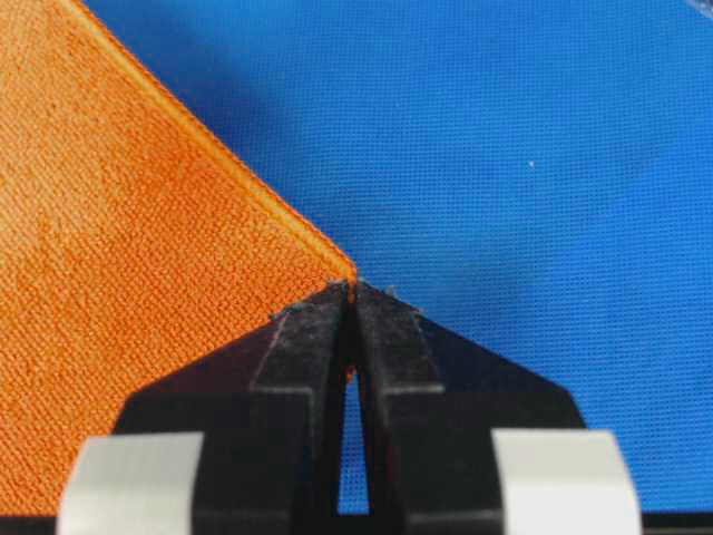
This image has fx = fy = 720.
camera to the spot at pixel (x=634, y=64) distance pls The depth is 21.0 cm.
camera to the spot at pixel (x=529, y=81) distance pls The depth is 21.0 cm.
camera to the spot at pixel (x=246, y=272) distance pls The depth is 18.4 cm.
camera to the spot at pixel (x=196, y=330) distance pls The depth is 18.2 cm.
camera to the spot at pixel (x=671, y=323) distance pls The depth is 18.9 cm.
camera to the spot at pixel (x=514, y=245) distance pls The depth is 19.7 cm.
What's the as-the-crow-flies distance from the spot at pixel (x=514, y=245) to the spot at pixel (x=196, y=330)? Best guess: 8.7 cm.
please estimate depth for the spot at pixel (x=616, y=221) Somewhere near 19.7 cm.
